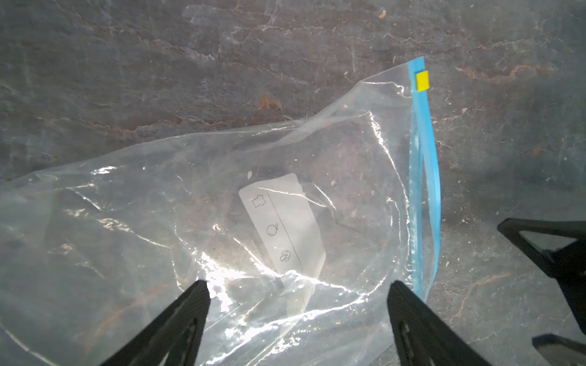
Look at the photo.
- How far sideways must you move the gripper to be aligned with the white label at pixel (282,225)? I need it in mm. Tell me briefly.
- Looks like 11mm to the left.
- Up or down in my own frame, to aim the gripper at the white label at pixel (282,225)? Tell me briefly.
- Shift down.
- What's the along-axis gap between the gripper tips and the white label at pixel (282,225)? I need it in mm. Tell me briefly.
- 88mm from the fingertips.
